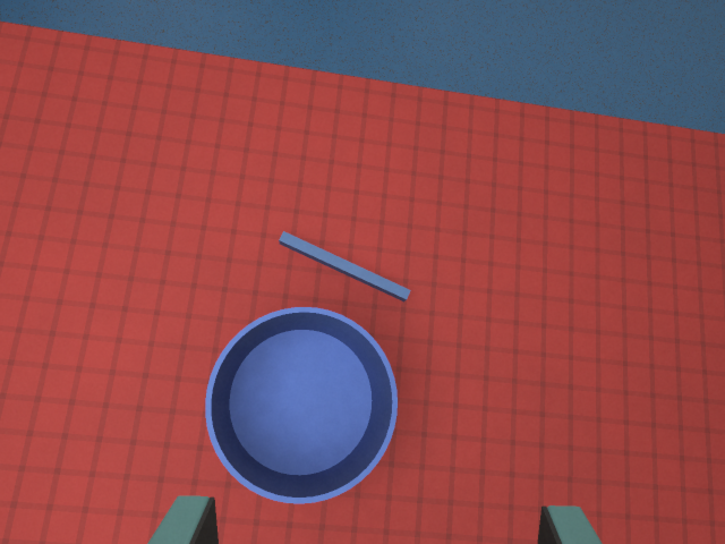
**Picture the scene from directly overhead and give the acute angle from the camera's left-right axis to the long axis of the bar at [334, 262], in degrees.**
24 deg.

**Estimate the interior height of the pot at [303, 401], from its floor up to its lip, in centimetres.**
7.5 cm.

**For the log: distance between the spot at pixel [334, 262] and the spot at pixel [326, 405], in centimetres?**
10.6 cm.

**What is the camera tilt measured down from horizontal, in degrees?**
75 deg.

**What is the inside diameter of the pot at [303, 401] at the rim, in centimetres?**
10.6 cm.

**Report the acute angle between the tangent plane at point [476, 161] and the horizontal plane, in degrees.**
0 deg.

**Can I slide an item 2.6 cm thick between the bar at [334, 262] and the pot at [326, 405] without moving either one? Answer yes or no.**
Yes.

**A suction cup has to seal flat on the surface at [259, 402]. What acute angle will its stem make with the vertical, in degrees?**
0 deg.

